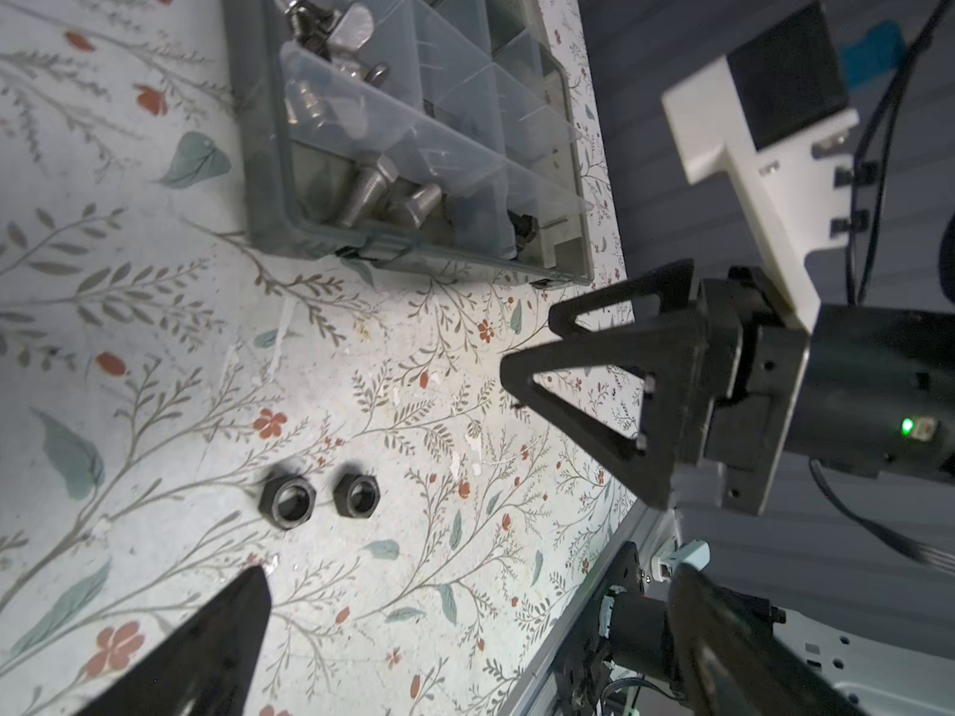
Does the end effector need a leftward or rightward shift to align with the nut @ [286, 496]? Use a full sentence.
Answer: To center on the nut @ [286, 496], the arm must translate left.
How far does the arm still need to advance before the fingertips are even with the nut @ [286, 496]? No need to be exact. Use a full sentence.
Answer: The approach-axis offset between the TCP and the nut @ [286, 496] is 3 inches.
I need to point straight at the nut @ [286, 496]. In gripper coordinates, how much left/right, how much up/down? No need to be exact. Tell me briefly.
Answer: Move the gripper 3 inches left and 2 inches down.
